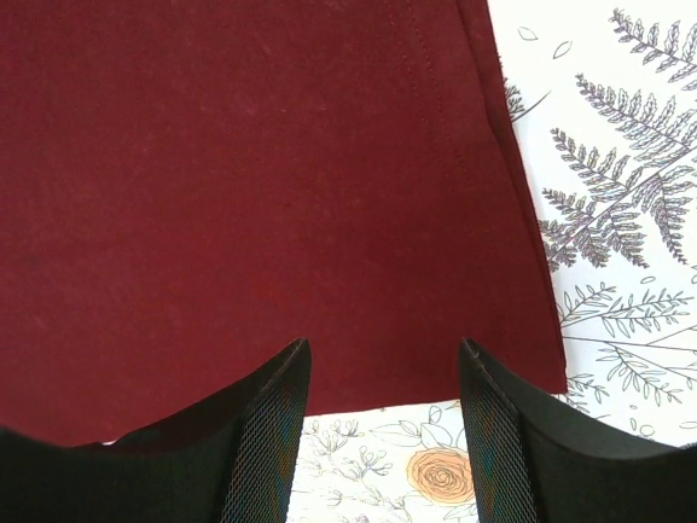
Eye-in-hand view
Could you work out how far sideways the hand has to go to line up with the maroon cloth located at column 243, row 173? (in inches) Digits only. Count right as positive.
-2.2
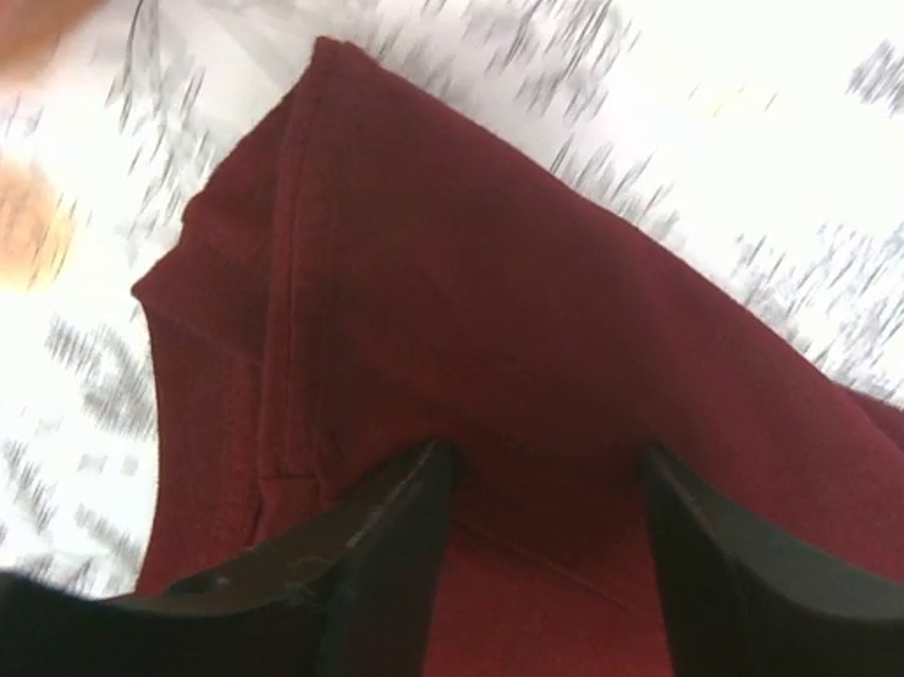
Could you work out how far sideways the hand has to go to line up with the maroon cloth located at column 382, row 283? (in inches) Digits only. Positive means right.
-1.2
